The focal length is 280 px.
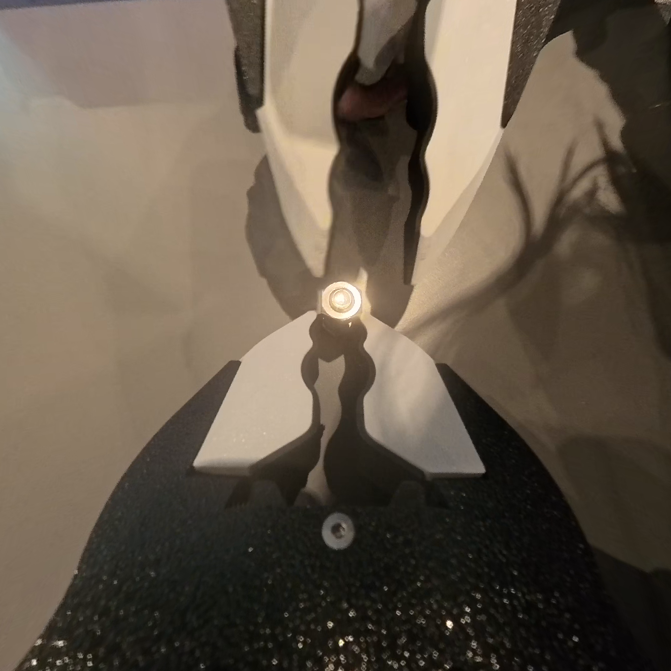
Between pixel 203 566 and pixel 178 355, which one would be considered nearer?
pixel 203 566

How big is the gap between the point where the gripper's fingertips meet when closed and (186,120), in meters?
0.157

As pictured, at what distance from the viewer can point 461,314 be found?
15.0 centimetres

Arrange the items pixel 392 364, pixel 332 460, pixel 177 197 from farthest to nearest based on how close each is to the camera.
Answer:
pixel 177 197 > pixel 332 460 > pixel 392 364

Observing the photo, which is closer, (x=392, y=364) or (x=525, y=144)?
(x=392, y=364)

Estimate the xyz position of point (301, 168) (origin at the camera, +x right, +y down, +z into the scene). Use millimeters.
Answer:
(-11, -55, 92)

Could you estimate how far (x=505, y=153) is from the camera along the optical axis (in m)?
0.169

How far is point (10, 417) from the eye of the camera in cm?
13.8

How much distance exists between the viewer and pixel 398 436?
71 mm

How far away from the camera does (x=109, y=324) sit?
148 millimetres

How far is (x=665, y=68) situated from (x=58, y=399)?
406 mm

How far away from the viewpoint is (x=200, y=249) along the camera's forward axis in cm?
15.7

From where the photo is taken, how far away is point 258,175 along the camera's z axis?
16.6 cm

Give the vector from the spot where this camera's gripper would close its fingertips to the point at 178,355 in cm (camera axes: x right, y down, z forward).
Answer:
(-8.1, 1.9, 0.1)

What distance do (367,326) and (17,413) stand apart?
0.176m

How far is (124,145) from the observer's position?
0.555 feet

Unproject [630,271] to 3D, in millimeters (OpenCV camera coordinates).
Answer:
(162, -35, 154)

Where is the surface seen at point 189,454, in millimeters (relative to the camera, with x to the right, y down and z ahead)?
(-34, 28, 66)

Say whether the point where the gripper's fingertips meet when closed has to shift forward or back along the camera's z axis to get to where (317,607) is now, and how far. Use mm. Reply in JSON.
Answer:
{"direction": "back", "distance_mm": 103}

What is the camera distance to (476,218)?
161 mm

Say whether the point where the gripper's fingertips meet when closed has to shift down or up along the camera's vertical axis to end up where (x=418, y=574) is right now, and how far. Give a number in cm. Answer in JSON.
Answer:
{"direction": "down", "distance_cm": 4.7}

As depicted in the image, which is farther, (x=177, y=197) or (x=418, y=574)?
(x=177, y=197)

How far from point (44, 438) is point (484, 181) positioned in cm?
27.0

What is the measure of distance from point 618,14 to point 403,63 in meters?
0.192

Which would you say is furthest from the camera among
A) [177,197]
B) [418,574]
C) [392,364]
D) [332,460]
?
[177,197]

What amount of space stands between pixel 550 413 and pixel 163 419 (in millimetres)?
191

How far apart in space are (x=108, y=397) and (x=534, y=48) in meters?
0.217
